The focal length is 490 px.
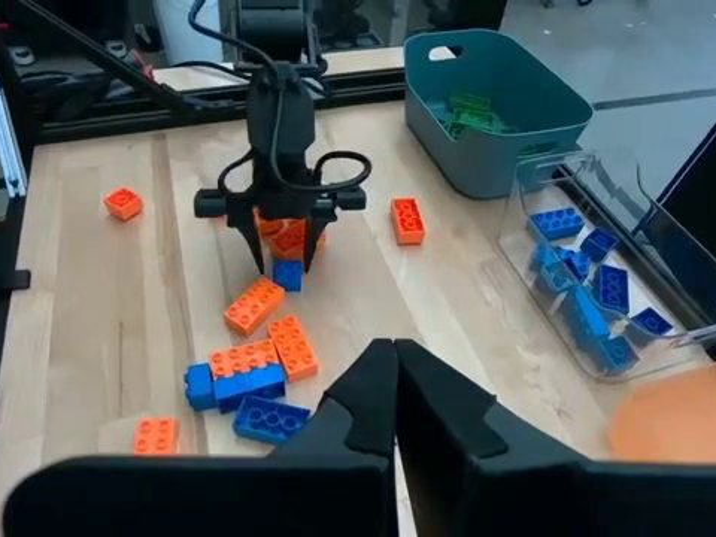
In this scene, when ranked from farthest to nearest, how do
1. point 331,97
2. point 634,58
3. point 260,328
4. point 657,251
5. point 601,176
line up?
point 634,58 > point 331,97 > point 601,176 > point 657,251 > point 260,328

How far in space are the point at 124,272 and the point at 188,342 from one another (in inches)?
5.06

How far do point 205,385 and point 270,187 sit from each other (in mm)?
196

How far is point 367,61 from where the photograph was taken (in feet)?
2.942

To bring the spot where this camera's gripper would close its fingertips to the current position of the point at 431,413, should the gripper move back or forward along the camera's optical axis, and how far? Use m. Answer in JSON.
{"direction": "back", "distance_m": 0.036}

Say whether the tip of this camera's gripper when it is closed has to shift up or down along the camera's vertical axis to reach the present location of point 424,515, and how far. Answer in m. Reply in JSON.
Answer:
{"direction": "down", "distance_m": 0.022}

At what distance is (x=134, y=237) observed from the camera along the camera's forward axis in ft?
1.928

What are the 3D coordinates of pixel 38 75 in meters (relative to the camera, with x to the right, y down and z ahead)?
(-0.489, -0.295, 0.729)

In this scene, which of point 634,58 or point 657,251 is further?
point 634,58

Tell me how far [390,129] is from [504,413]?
0.746 m

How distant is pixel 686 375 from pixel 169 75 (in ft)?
2.822

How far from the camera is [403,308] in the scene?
1.797ft

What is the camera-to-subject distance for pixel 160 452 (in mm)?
407

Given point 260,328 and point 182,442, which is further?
point 260,328

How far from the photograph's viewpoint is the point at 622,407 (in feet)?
1.485

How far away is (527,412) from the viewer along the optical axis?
475mm

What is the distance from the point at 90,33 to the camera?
248.8 centimetres

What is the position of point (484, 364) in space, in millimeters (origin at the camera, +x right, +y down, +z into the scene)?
(131, 100, 507)

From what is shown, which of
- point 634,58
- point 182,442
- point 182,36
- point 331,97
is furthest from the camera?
point 634,58

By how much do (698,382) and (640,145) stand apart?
2.170 meters

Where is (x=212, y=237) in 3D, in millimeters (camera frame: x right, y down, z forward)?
(-179, -38, 596)

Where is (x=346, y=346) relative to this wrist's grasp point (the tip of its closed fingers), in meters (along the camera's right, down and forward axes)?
(-0.021, 0.063, 0.400)

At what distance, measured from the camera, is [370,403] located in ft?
0.237

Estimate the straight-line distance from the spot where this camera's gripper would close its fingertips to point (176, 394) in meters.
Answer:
0.410

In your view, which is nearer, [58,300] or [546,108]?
[58,300]

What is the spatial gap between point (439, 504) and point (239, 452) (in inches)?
15.77

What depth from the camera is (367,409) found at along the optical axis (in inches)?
2.78
